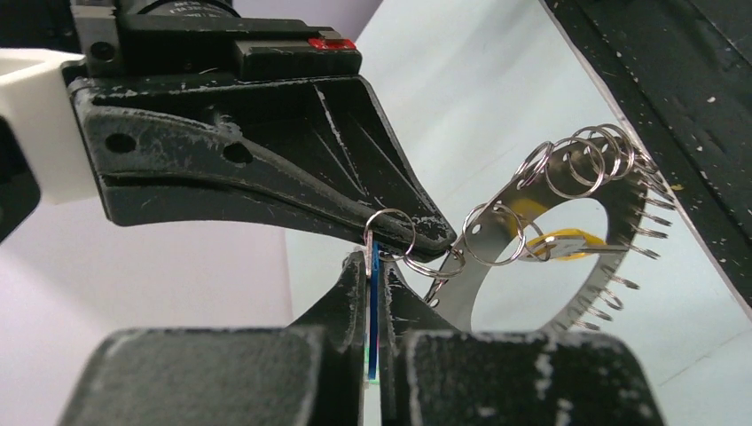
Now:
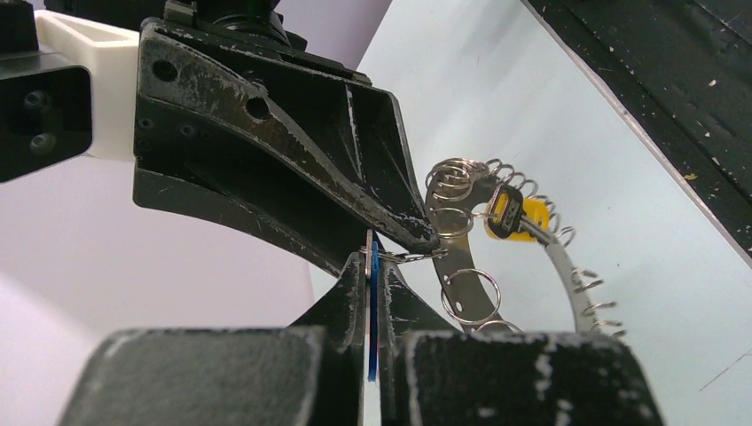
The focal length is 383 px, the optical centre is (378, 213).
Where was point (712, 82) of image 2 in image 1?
[711, 99]
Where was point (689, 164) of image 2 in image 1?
[677, 175]
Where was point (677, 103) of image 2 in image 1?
[674, 115]
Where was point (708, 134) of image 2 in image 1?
[700, 148]
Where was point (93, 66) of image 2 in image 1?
moved
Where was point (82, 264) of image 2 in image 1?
[49, 213]
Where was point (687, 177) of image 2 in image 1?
[674, 188]
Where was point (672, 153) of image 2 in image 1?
[663, 163]
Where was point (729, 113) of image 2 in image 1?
[722, 130]
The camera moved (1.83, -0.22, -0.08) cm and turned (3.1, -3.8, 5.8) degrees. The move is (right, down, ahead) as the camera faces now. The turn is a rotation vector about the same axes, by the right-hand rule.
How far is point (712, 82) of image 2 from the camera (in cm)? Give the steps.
In image 1: (711, 99)
Lens distortion: small
Without the rotation = (711, 99) rotated by (-3.1, 3.8, -5.8) degrees = (739, 79)
Parallax in x = 739 - 712 = 27 px
Pixels from centre = 739 - 378 = 361 px
Depth = (focal length * move right - pixels from centre * move ahead) / parallax = (383 * 1.83 - 361 * (-0.08)) / 27 = (700.89 - (-28.88)) / 27 = 729.77 / 27 = 27.0 cm
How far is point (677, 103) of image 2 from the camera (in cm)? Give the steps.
In image 1: (674, 115)
Lens distortion: small
Without the rotation = (674, 115) rotated by (-3.1, 3.8, -5.8) degrees = (701, 100)
Parallax in x = 701 - 677 = 24 px
Pixels from centre = 701 - 378 = 323 px
Depth = (focal length * move right - pixels from centre * move ahead) / parallax = (383 * 1.83 - 323 * (-0.08)) / 24 = (700.89 - (-25.84)) / 24 = 726.73 / 24 = 30.3 cm
